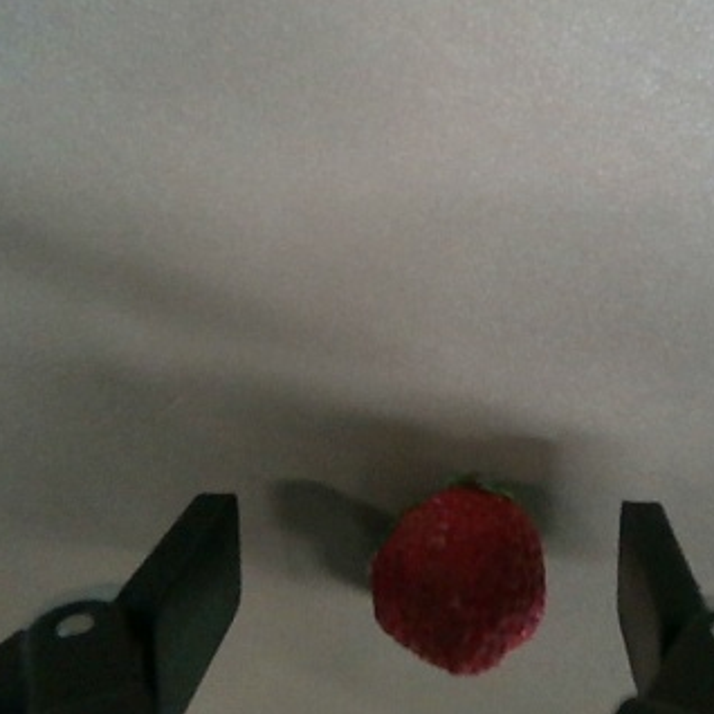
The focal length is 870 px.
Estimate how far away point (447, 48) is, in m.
0.151
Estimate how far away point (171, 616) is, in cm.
12.3
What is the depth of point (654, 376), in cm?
16.7
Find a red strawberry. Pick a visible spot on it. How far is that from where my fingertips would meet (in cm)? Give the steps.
Where the fingertips would meet: pixel (428, 567), depth ≈ 16.4 cm
Red strawberry: pixel (459, 571), depth ≈ 14.6 cm
Forward = object depth - fingertip depth = 14.6 - 16.4 = -1.8 cm
Right of the fingertips ≈ 0.6 cm
Down from the fingertips ≈ -0.6 cm
Distance = sqrt(forward^2 + right^2 + down^2) = sqrt((-1.8)^2 + 0.6^2 + (-0.6)^2) = 2.0 cm
